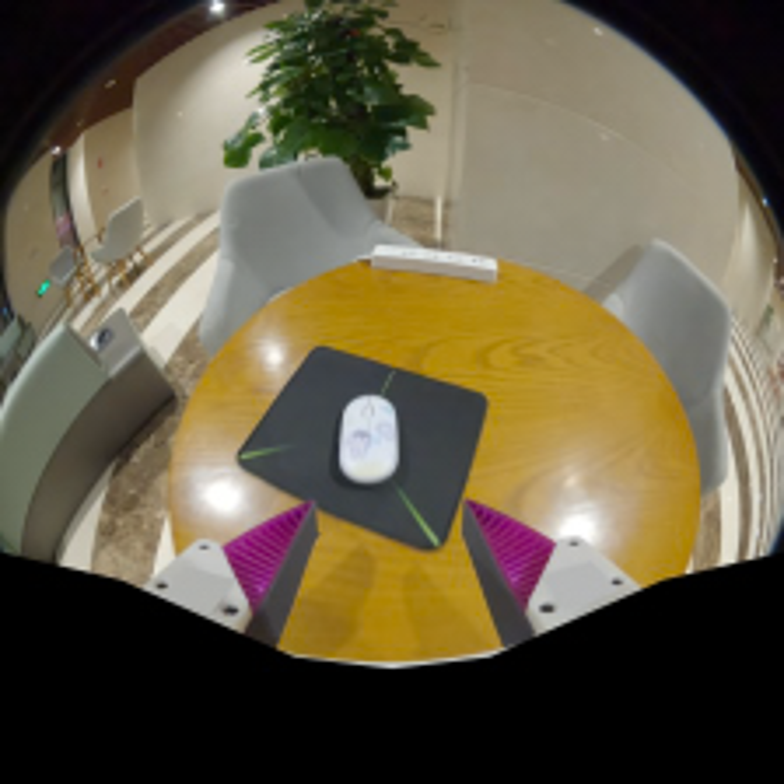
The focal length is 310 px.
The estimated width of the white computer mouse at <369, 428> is 0.057 m.
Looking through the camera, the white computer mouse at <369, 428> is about 0.315 m away.
